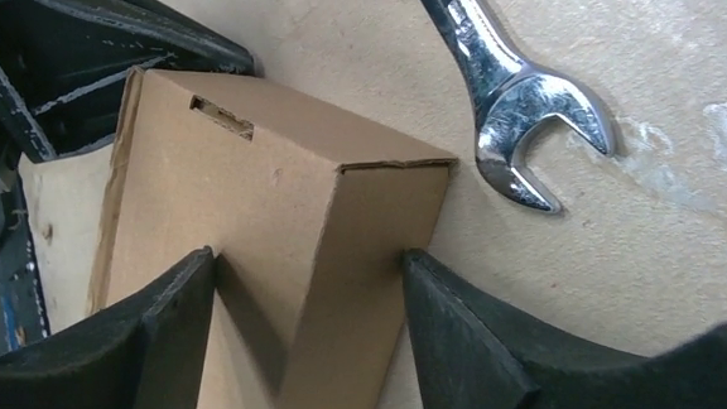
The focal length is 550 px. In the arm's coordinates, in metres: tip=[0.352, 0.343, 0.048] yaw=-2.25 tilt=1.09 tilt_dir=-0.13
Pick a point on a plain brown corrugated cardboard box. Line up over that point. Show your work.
Plain brown corrugated cardboard box: at (264, 176)
Going straight down, the gripper lands at: (309, 245)
Gap right in the image ≈ 0.002 m
Gap up in the image ≈ 0.018 m
Image right, in the arm's axes = (cos(yaw), sin(yaw)) = (cos(-2.25), sin(-2.25)) = (-0.628, -0.778)
Image up, in the arm's axes = (-sin(yaw), cos(yaw)) = (0.778, -0.628)
Move = gap right × image right + gap up × image up = 0.002 × (-0.628, -0.778) + 0.018 × (0.778, -0.628) = (0.013, -0.013) m
Target = tip + move = (0.352, 0.343) + (0.013, -0.013) = (0.365, 0.330) m
Distance to move = √(0.013² + (-0.013)²) = 0.018 m
Already lined up (within 0.02 m)? 0.018 < 0.02, so yes
